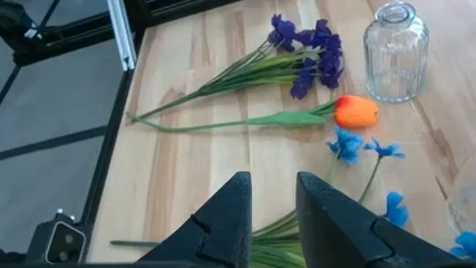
What's your best estimate of how long the vase at x=396, y=40 is? (Unit: inches) Tell me briefly. Answer: Around 4.0 inches, longest side.
Could you tell me the width of the orange bud at x=356, y=109? (Unit: inches) Tell me briefly. Answer: Approximately 1.7 inches.
The vase at x=396, y=40: how wide? (Unit: inches) Tell me briefly. Answer: 2.3 inches, roughly.
Range to the orange bud at x=356, y=109? (Unit: inches) Tell me briefly. Answer: Close to 14.5 inches.
How far is the vase at x=396, y=40 from me, looking through this camera? (Unit: inches) Tell me briefly. Answer: Roughly 13.4 inches from the viewpoint.
I'd like to know the distance between the vase at x=396, y=40 and the orange bud at x=356, y=109. (Unit: inches) Tell me briefly. Answer: Looks like 3.0 inches.
